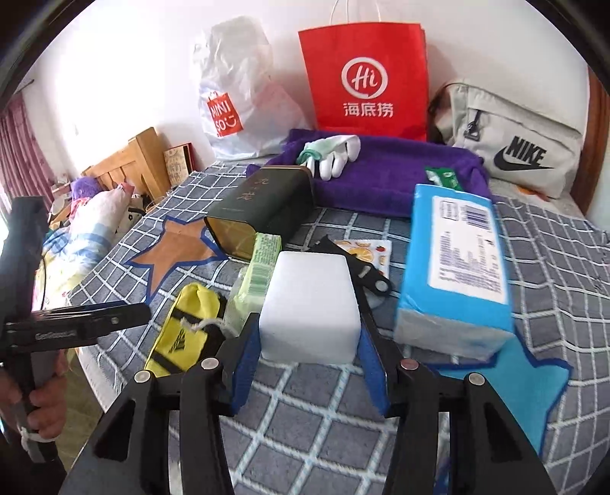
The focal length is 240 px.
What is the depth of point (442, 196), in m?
0.20
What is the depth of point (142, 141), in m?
0.66
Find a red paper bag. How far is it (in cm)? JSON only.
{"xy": [367, 71], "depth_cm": 31.1}
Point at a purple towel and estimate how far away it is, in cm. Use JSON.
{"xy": [376, 174], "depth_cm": 35.0}
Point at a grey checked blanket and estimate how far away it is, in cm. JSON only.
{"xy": [308, 432], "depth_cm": 13.5}
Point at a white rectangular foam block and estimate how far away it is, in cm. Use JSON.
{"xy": [310, 315], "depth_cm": 11.0}
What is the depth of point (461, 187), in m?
0.29
